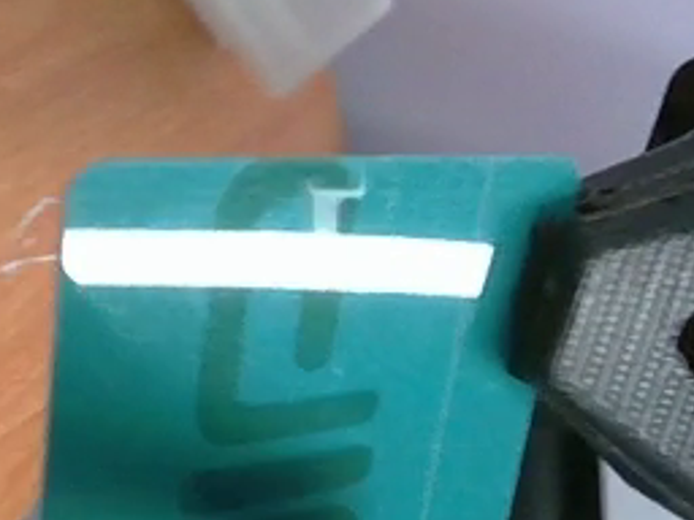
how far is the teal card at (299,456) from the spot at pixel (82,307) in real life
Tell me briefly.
Somewhere around 0.027 m.
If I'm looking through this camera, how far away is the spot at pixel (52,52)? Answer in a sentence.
I'd say 0.348 m.
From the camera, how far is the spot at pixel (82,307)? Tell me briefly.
Roughly 0.088 m.
